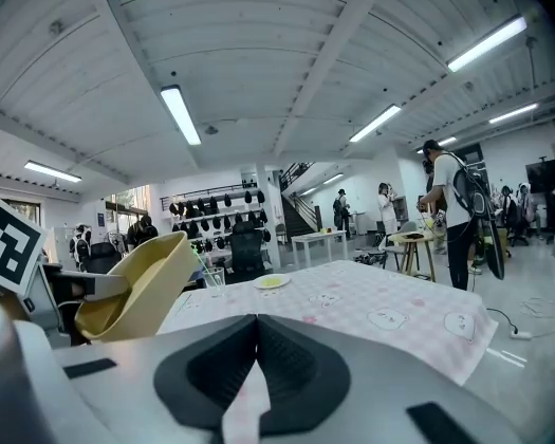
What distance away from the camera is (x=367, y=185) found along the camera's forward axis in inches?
193.56

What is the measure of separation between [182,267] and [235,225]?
215.7cm

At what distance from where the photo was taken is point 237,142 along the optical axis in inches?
125.71

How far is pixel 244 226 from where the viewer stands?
88.36 inches

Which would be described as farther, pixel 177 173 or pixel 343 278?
pixel 177 173

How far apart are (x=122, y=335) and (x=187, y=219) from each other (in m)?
3.34

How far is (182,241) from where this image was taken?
0.17 meters

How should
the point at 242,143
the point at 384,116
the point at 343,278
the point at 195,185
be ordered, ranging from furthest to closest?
the point at 195,185 > the point at 242,143 > the point at 384,116 > the point at 343,278

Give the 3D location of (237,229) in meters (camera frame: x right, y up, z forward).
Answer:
(-0.575, -0.112, 2.238)

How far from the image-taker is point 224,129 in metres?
2.65

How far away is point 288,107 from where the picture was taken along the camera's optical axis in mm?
2427

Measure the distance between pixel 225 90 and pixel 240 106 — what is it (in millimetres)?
411

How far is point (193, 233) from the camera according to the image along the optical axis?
118.09 inches

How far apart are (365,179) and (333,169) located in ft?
3.58

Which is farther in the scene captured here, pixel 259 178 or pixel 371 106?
pixel 259 178

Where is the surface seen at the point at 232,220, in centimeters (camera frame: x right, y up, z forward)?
(-95.1, 3.9, 326.2)

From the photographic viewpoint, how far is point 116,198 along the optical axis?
4.45 m

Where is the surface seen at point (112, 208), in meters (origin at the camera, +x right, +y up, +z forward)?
(-6.081, 0.634, 4.150)

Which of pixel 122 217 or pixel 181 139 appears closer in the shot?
pixel 181 139

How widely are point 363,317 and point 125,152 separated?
12.697ft

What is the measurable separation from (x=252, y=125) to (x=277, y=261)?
2.98 m

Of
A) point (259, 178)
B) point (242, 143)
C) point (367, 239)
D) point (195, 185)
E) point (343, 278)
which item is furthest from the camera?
point (195, 185)

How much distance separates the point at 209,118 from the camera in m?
2.25
